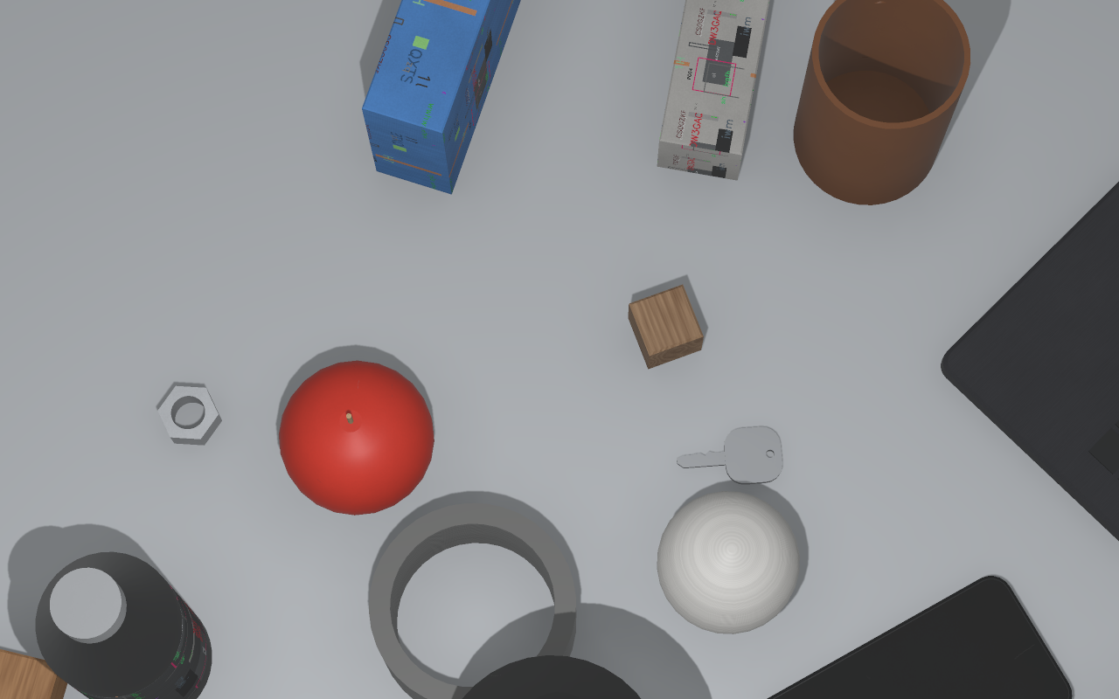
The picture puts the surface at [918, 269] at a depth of 4 ft.
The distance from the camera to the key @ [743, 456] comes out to 4 ft.
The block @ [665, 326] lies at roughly 4 ft from the camera.
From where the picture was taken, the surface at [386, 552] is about 4 ft away.
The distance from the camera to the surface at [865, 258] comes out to 4 ft.
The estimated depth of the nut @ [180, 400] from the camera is 4 ft.
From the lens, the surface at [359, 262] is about 4 ft away.
